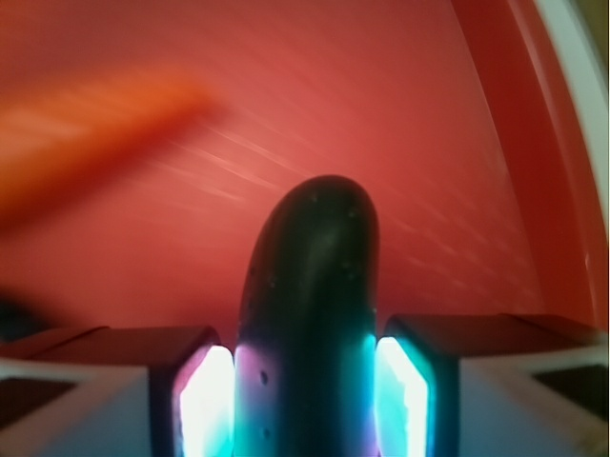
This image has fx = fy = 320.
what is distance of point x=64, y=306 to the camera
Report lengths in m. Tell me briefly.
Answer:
Point x=64, y=306 sits 0.097 meters from the camera.
